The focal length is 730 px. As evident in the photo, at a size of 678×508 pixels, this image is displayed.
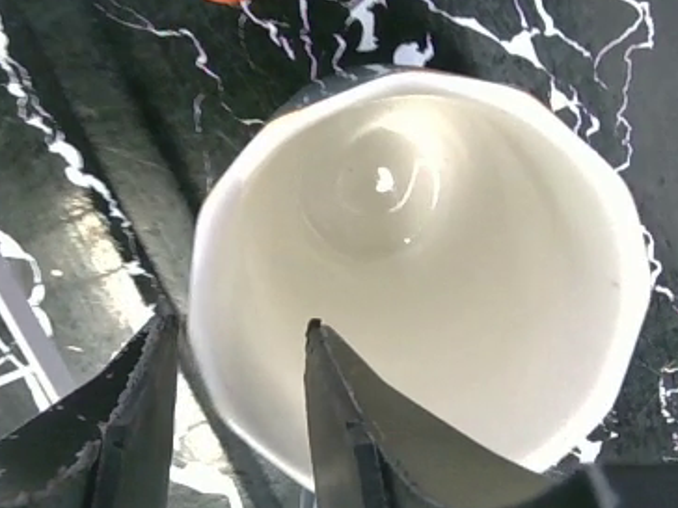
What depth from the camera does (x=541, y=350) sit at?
166mm

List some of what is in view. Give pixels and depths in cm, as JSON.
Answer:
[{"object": "cup", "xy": [446, 278], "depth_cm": 20.9}]

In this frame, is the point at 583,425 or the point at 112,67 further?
the point at 112,67

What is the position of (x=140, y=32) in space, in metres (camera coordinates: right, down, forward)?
(-0.063, -0.070, 0.225)

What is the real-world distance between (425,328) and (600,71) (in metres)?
0.10

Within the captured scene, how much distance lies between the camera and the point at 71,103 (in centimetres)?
23.1

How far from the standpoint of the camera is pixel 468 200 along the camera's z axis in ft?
0.70

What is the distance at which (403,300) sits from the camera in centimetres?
21.2

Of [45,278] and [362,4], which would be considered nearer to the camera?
[362,4]

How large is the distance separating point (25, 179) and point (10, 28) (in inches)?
1.96

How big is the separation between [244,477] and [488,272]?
0.440 ft

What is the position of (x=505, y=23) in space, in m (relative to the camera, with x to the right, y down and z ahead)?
(0.050, -0.070, 0.228)

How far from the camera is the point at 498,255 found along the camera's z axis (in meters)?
0.19

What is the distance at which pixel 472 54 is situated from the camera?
230mm

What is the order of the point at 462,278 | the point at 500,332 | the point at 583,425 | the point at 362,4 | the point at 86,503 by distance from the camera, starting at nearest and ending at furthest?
the point at 86,503
the point at 583,425
the point at 500,332
the point at 462,278
the point at 362,4

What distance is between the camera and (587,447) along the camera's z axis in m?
0.27

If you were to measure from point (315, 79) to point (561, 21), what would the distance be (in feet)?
0.25

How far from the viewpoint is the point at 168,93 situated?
231 millimetres
